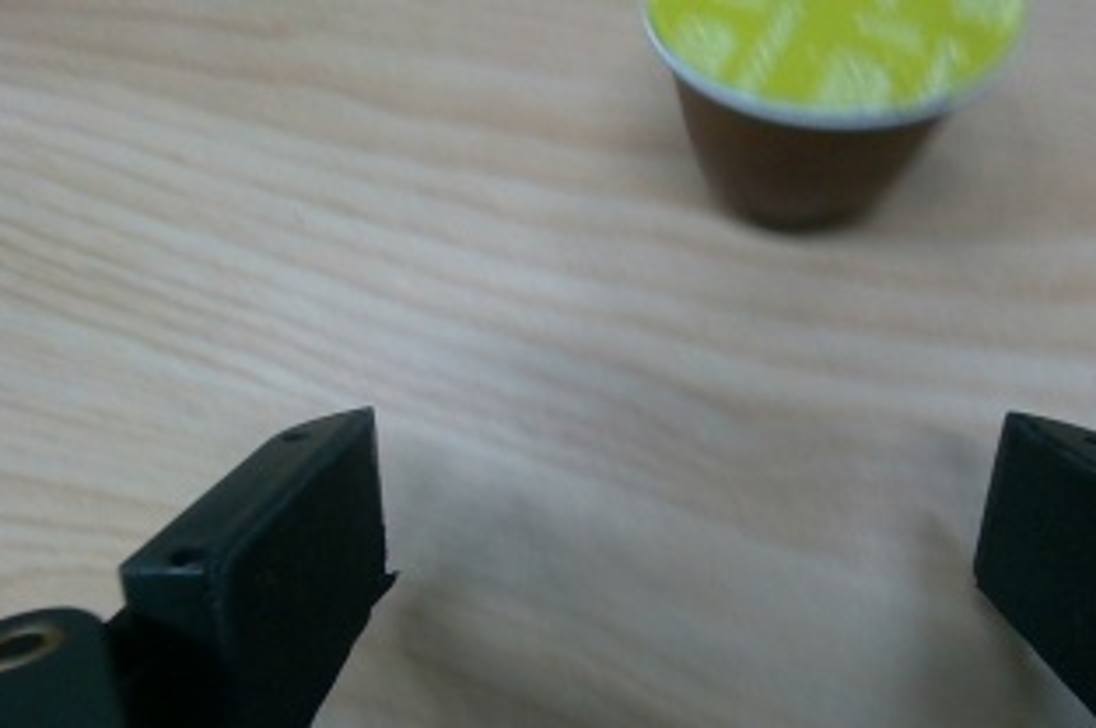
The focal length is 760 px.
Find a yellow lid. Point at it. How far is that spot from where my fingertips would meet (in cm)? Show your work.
Where the fingertips would meet: pixel (664, 463), depth ≈ 11.2 cm
Yellow lid: pixel (838, 61), depth ≈ 10.1 cm
Ahead = object depth - fingertip depth = 10.1 - 11.2 = -1.1 cm
Right of the fingertips ≈ 2.2 cm
Down from the fingertips ≈ -5.4 cm
Total distance = √(ahead² + right² + down²) = √((-1.1)² + 2.2² + (-5.4)²) = 5.9 cm
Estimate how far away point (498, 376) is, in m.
0.123
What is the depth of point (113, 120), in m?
0.163
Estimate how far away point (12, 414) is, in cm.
12.6
